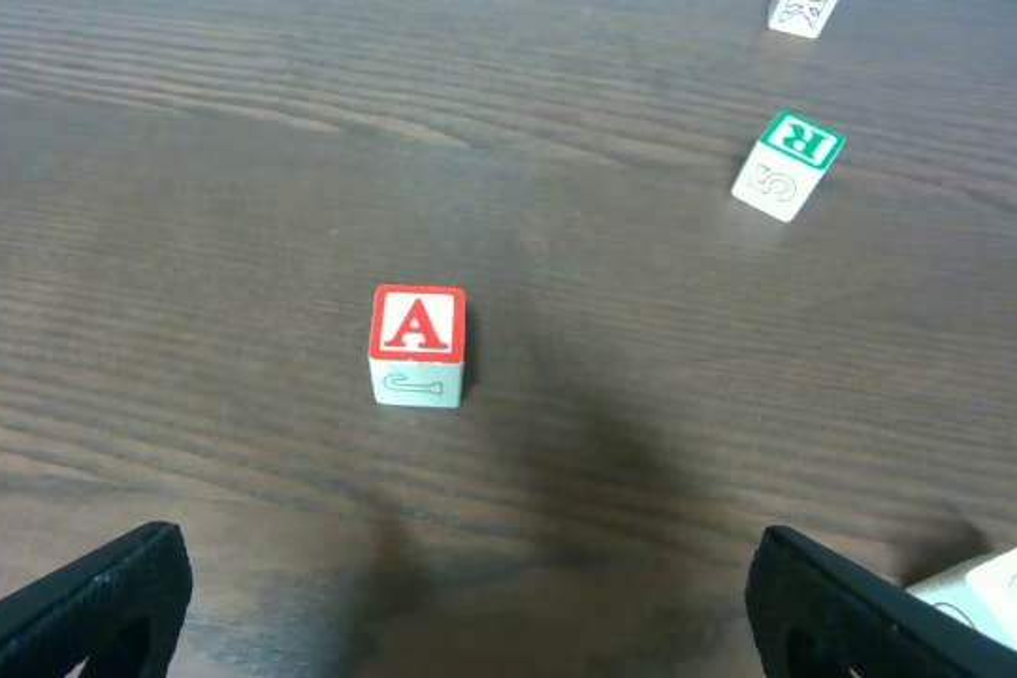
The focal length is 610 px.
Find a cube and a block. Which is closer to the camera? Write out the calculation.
Cube: at (997, 592), depth ≈ 16.0 cm
Block: at (415, 347), depth ≈ 19.3 cm
Comparison: 16.0 < 19.3
Answer: cube
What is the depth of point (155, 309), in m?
0.234
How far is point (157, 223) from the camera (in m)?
0.258
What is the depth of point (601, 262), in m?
0.256
